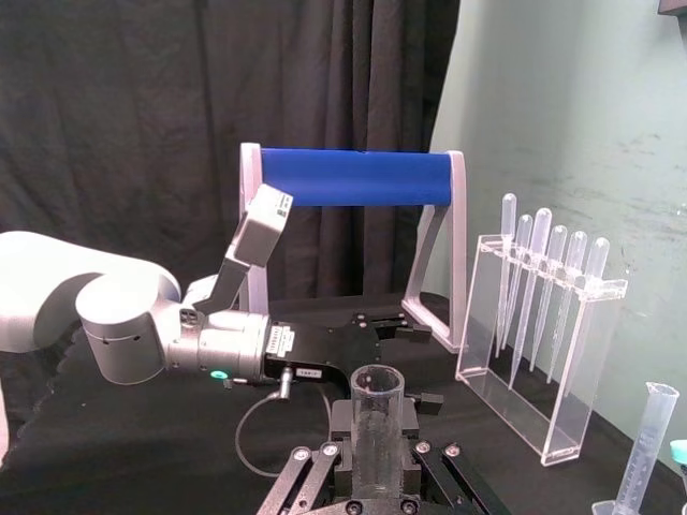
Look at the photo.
**How far is the spot at pixel <654, 30> from where the picture was taken?**
I'd estimate 26.1 inches.

**In this picture, how far from the camera is the spot at pixel <251, 394>?**
Its depth is about 19.5 inches.

**Depth of the spot at pixel <668, 127> minus depth of the spot at pixel <320, 353>?**
Roughly 11.7 inches farther from the camera.

**How much farther than the spot at pixel <219, 284> is the spot at pixel <332, 246> from the camera?**
It's 28.5 inches farther away.

**What is the depth value of the spot at pixel <645, 494>?**
The depth is 15.0 inches.

